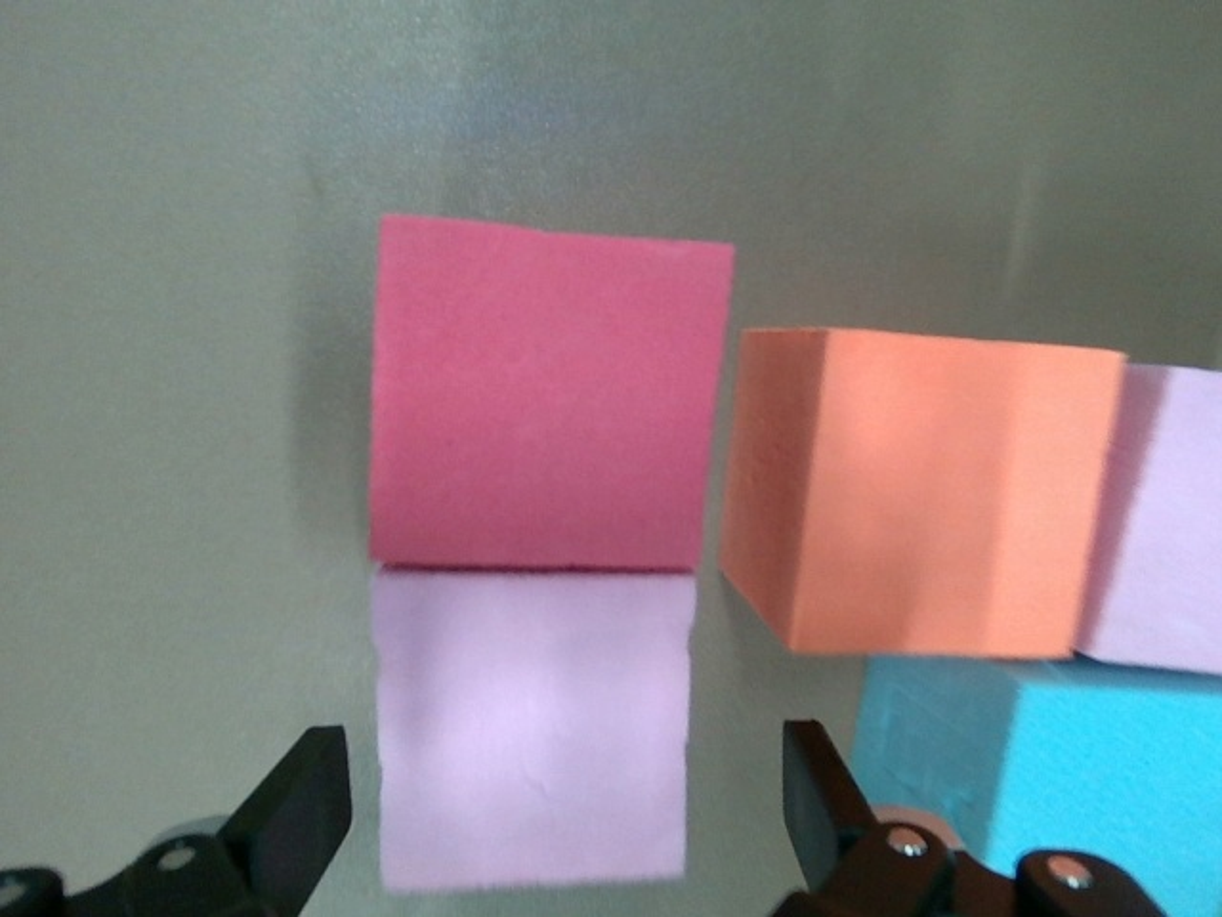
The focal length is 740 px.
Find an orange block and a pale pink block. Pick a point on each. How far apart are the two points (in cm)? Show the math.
Orange block: pixel (917, 488), depth ~ 13.9 cm
Pale pink block: pixel (533, 726), depth ~ 13.3 cm
Difference across the image ~ 8.4 cm
Depth difference = 13.9 - 13.3 = 0.6 cm
Distance = sqrt(difference across the image**2 + depth difference**2) = sqrt(8.4**2 + 0.6**2) = 8.4 cm
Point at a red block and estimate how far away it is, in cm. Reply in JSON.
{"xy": [548, 394], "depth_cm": 12.6}
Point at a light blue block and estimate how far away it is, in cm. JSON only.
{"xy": [1039, 746], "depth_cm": 14.8}
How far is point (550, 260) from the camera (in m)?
0.123
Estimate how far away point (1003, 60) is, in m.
0.185
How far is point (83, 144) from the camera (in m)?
0.166
